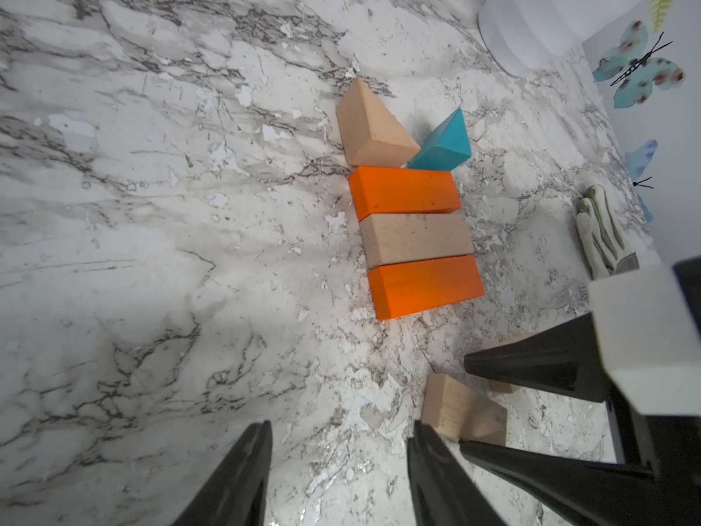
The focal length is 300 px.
the tan rectangle at pixel (401, 238) - width (mm) ... 29
spatial distance the tan rectangle at pixel (401, 238) to the teal triangle at pixel (445, 148) (mm) ... 73
